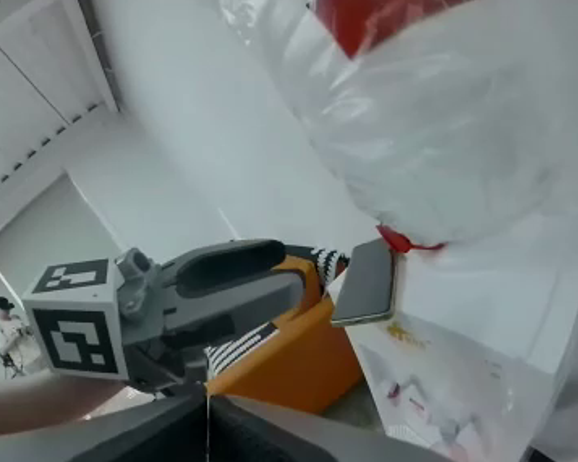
The depth of the spot at pixel 306,406 is 83cm.
The camera sees the spot at pixel 180,195 at a depth of 284cm.
The spot at pixel 187,182 lies at roughly 240cm from the camera.
Looking through the camera, the spot at pixel 101,89 is about 202cm away.
